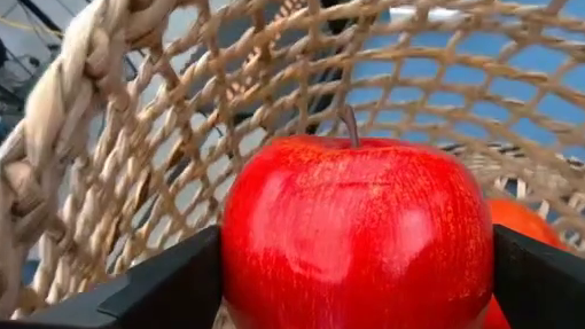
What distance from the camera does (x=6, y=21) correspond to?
116.19 inches

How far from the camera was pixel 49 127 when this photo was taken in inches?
3.96

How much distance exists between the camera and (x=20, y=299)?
100 millimetres

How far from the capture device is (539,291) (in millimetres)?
77

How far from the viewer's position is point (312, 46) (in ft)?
0.575

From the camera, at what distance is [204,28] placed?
134 millimetres

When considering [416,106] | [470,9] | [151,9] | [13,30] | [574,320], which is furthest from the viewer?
[13,30]

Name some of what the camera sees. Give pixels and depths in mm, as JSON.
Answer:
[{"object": "red apple", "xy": [355, 259], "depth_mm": 78}]

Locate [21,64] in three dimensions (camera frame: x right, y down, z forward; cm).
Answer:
(-172.9, -63.5, 252.1)

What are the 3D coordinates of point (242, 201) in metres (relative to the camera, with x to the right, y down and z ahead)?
(-0.012, 0.009, 0.094)

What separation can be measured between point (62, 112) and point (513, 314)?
12.7 centimetres

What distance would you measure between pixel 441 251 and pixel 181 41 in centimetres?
10.8

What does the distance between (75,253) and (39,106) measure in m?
0.048

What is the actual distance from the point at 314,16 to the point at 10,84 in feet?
9.461

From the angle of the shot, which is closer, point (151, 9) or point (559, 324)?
point (559, 324)

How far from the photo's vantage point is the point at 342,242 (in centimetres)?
7.9

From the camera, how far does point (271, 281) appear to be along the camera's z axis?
0.083 metres

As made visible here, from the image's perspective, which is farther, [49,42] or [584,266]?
[49,42]
